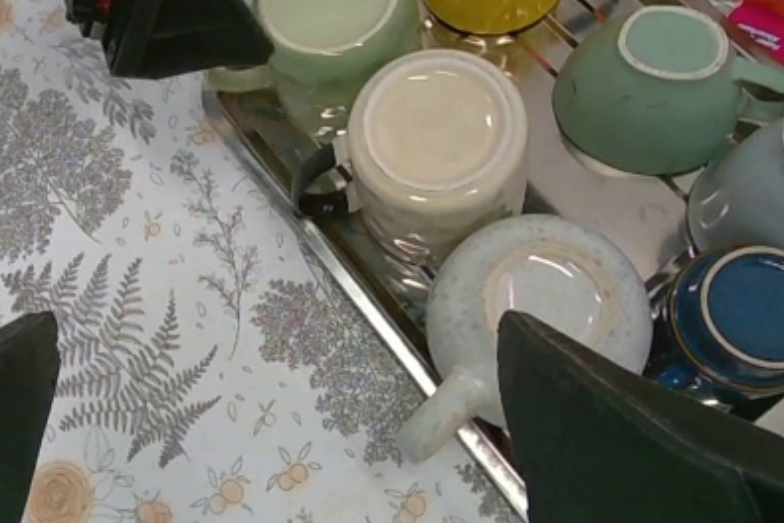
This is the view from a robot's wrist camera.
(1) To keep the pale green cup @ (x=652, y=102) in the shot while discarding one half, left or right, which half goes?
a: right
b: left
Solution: b
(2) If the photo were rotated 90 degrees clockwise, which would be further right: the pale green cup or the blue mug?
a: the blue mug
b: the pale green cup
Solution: b
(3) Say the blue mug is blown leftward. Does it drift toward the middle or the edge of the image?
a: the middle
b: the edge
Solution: a
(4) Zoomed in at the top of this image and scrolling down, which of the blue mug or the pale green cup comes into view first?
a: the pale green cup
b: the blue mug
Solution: a
